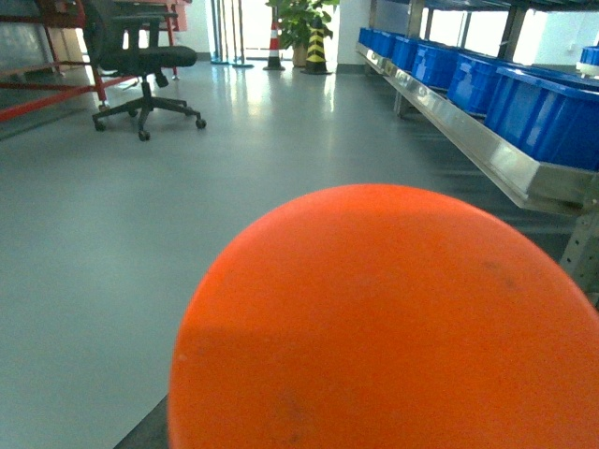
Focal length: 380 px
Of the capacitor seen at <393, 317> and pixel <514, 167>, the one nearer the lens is the capacitor seen at <393, 317>.
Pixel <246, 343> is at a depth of 69 millimeters.
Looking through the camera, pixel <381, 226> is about 83 millimeters away.
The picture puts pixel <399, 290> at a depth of 72 millimeters.
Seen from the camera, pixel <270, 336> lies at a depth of 69 millimeters.
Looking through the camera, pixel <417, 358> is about 65 millimeters away.
